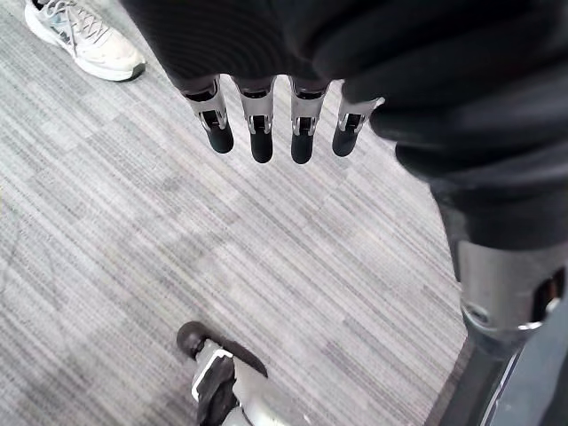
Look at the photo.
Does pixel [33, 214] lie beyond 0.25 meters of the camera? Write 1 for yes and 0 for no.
1
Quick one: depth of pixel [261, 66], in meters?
0.081 meters
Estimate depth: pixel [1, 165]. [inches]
20.0 inches
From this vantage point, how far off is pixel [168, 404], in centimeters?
47.4 centimeters
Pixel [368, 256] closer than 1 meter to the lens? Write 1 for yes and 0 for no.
1
